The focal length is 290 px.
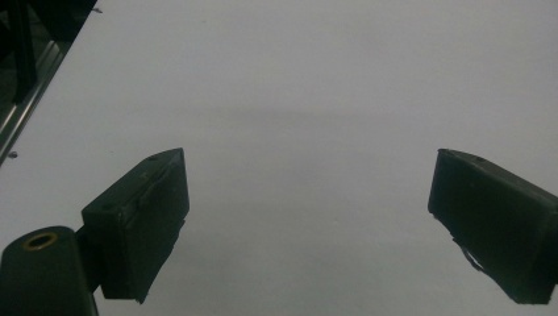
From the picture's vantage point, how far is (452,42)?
22.3 cm

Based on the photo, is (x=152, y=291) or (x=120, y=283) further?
(x=152, y=291)

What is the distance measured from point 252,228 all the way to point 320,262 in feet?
0.111

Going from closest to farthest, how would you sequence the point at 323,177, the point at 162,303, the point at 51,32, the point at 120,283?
the point at 120,283, the point at 162,303, the point at 323,177, the point at 51,32

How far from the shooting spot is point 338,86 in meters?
0.184

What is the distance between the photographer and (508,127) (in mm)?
178

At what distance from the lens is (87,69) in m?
0.174

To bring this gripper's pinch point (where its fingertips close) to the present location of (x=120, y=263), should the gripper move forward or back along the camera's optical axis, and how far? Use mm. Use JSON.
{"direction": "back", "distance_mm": 50}

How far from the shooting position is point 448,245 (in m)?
0.133

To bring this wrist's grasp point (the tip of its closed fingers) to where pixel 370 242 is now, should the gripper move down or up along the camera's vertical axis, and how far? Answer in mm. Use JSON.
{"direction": "down", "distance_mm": 33}

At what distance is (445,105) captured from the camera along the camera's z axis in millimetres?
183

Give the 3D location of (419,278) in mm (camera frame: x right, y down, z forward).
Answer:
(62, 53, 124)

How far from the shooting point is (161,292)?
114mm

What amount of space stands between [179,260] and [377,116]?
0.438 feet

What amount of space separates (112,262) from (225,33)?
17.9 cm

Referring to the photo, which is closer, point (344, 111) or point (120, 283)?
point (120, 283)

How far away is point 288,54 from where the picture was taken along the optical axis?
19.6 cm

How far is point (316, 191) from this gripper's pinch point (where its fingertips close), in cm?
3.3

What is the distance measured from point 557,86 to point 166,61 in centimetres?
27.6

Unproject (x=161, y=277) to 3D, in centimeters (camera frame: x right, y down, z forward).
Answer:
(-4.8, 5.0, 11.7)

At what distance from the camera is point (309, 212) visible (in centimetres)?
13.7

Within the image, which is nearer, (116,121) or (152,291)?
(152,291)

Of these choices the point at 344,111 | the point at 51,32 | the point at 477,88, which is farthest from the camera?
the point at 51,32

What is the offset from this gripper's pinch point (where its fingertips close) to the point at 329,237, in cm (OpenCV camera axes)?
(1.3, 3.0, 1.9)

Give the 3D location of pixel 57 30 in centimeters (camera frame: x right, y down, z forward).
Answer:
(-85.5, -49.0, 109.6)

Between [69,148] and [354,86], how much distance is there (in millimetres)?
167

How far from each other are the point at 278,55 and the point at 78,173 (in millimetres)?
137
